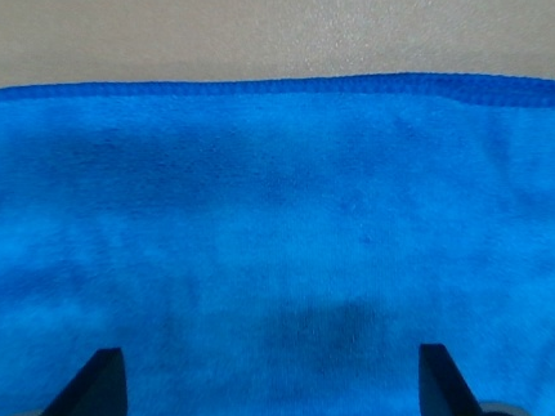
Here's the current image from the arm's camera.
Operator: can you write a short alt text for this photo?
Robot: a bright blue fuzzy cloth lies on a pale surface, with dark gripper tips at the bottom edge.
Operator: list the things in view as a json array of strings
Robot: ["blue cloth", "pale surface", "dark gripper fingers"]
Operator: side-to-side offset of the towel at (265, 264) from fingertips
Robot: 4 mm to the left.
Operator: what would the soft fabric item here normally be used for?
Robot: wiping or drying things
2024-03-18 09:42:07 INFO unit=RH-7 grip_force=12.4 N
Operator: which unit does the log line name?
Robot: RH-7
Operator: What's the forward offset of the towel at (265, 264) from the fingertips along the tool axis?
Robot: 25 mm.
